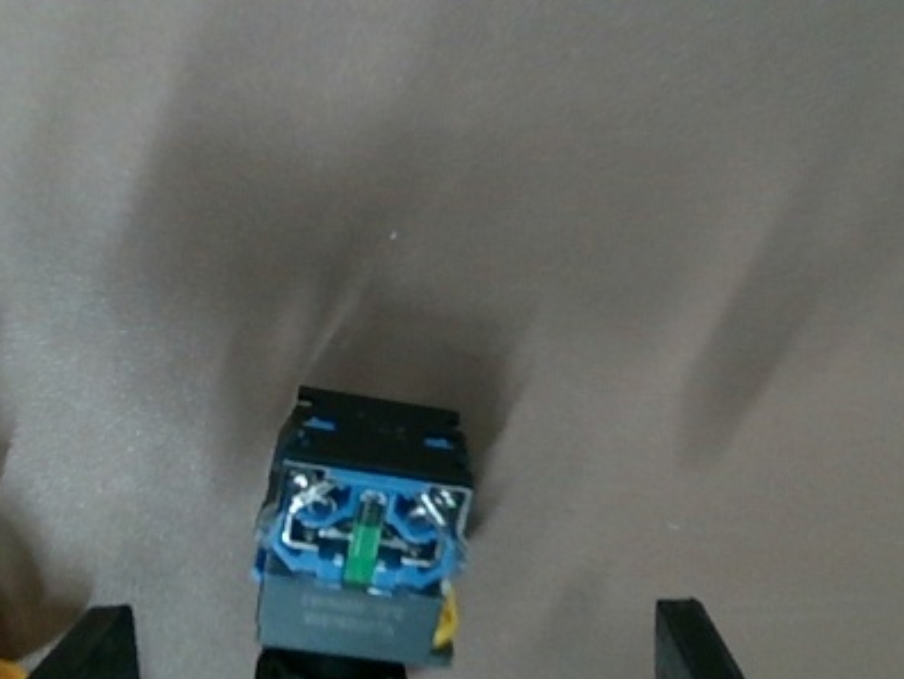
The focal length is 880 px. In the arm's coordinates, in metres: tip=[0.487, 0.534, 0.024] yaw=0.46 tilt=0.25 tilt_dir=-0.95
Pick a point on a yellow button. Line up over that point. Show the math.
Yellow button: at (363, 602)
Spot straight below the gripper: (398, 618)
Error right in the picture ≈ -0.006 m
Error up in the picture ≈ 0.008 m
Picture right, in the arm's axes = (cos(yaw), sin(yaw)) = (cos(0.46), sin(0.46)) = (0.896, 0.444)
Picture up, in the arm's axes = (-sin(yaw), cos(yaw)) = (-0.444, 0.896)
Move = error right · picture right + error up · picture up = -0.006 · (0.896, 0.444) + 0.008 · (-0.444, 0.896) = (-0.009, 0.005) m
New position = tip + move = (0.487, 0.534) + (-0.009, 0.005) = (0.478, 0.539) m
Distance to move = √((-0.009)² + 0.005²) = 0.010 m
Lined up already (within 0.02 m)? 0.010 < 0.02, so yes
